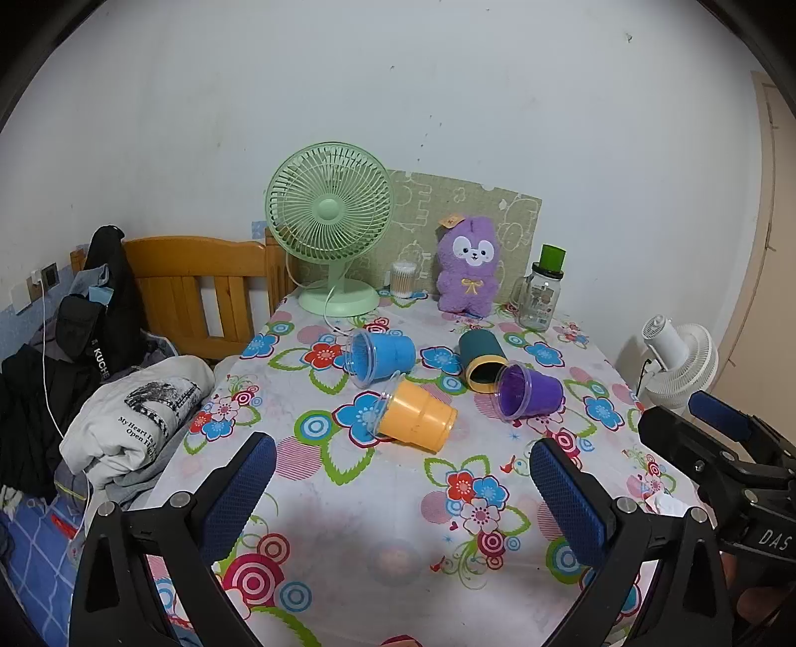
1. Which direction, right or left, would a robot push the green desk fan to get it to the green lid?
Right
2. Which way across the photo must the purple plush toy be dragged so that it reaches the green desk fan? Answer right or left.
Left
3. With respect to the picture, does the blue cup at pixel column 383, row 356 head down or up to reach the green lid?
Up
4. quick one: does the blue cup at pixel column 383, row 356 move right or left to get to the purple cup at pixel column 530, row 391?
Right
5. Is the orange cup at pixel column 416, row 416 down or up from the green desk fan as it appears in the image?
Down
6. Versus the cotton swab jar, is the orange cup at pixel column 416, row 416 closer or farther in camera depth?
Closer
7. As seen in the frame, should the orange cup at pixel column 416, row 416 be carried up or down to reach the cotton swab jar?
Up
